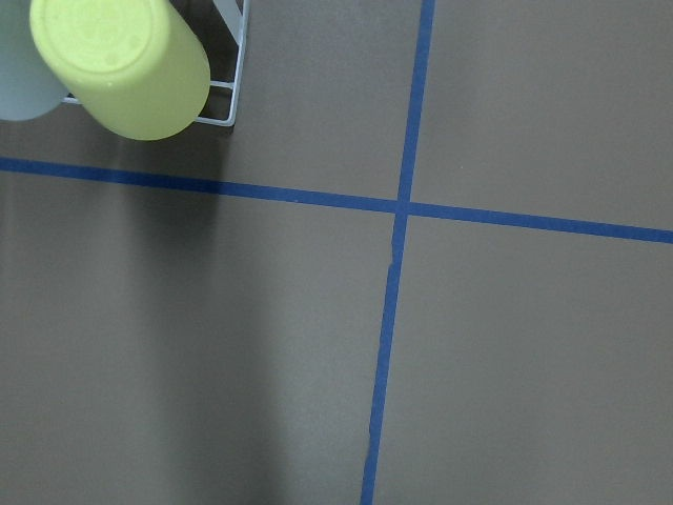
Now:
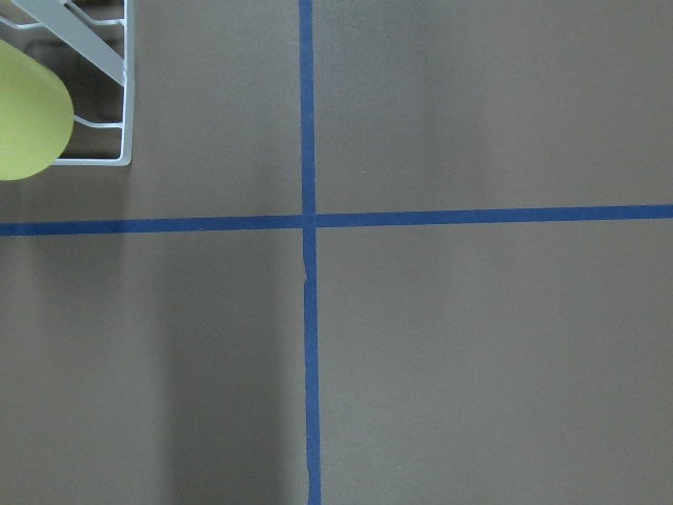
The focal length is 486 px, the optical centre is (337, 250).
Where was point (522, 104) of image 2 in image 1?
[621, 123]
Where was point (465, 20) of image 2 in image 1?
[584, 29]
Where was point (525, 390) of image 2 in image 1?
[573, 387]
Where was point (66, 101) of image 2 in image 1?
[206, 67]
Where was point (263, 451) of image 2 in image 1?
[330, 414]
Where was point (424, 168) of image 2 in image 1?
[519, 172]
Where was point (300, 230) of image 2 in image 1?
[392, 215]
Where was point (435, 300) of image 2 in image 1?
[508, 297]
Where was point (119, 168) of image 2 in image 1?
[222, 128]
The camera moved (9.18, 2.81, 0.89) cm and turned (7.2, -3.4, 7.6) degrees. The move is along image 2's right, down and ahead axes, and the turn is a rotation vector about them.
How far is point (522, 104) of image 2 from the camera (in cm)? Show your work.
Match in image 1: (621, 123)
Lens distortion: small
Without the rotation = (621, 123) rotated by (-7.2, 3.4, -7.6) degrees = (636, 145)
Disparity in x = 636 - 522 = 114 px
Pixels from centre = 636 - 337 = 299 px
Depth = (focal length * move right - pixels from centre * move ahead) / disparity = (486 * 9.18 - 299 * 0.89) / 114 = (4461.48 - 266.11) / 114 = 4195.37 / 114 = 36.8 cm
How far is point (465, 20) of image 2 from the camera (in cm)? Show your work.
Match in image 1: (584, 29)
Lens distortion: small
Without the rotation = (584, 29) rotated by (-7.2, 3.4, -7.6) degrees = (580, 62)
Disparity in x = 580 - 465 = 115 px
Pixels from centre = 580 - 337 = 243 px
Depth = (focal length * move right - pixels from centre * move ahead) / disparity = (486 * 9.18 - 243 * 0.89) / 115 = (4461.48 - 216.27) / 115 = 4245.21 / 115 = 36.9 cm
